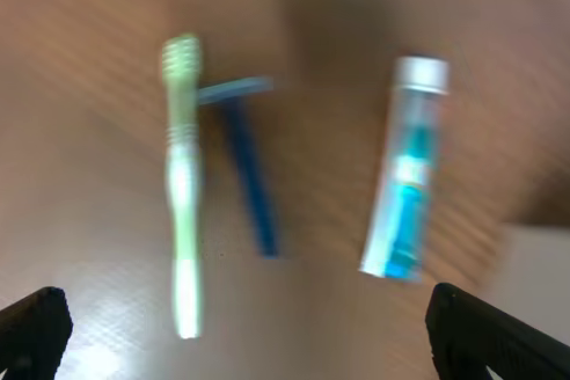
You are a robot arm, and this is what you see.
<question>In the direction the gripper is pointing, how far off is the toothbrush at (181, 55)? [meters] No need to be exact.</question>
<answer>That'd be 0.19 meters.</answer>
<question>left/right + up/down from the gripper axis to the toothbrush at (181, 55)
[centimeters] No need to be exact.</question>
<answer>Go 4 centimeters left and 3 centimeters up.</answer>
